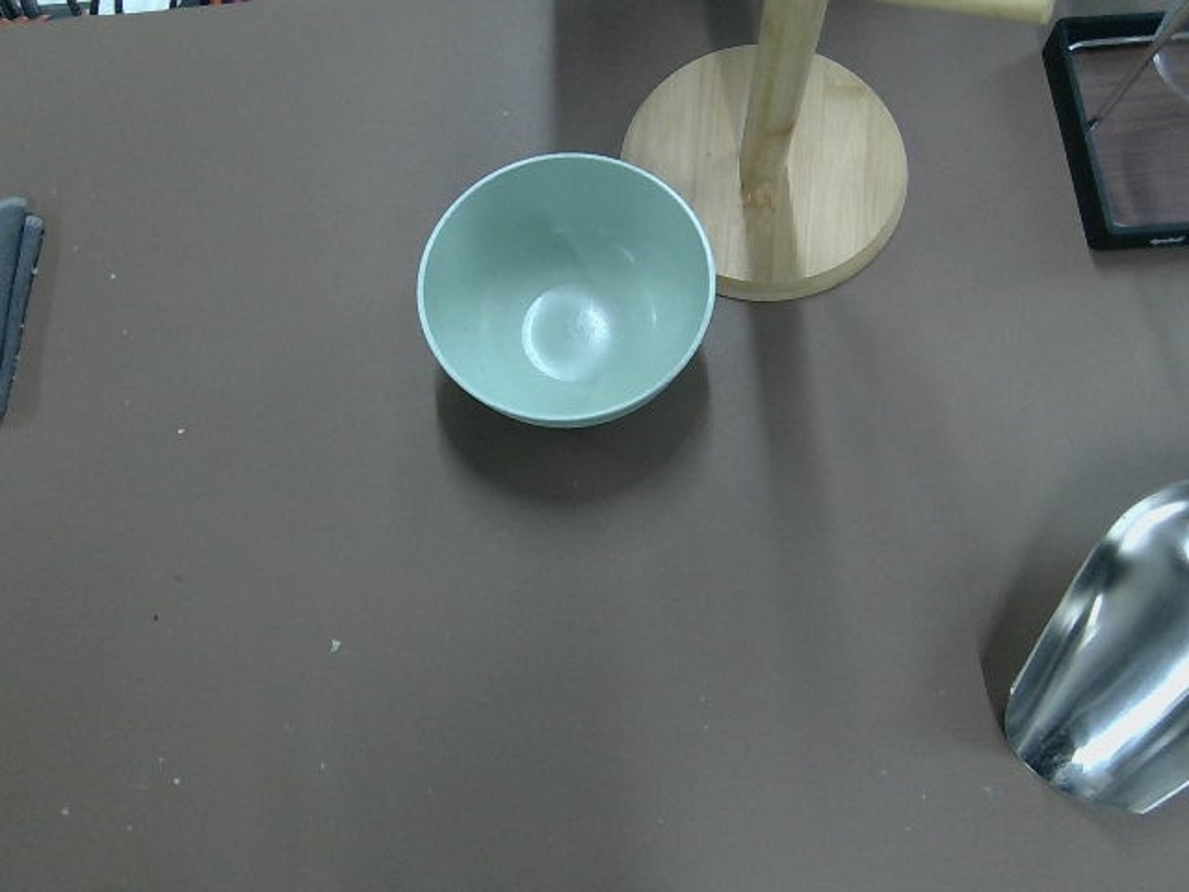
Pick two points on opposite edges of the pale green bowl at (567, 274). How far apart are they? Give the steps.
True span ≈ 13.3 cm
Opposite edges: (418, 290), (714, 290)
Span in pixels = 714 − 418 = 296 px
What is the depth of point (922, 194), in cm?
45.0
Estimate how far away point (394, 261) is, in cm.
45.5
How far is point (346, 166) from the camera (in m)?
0.474
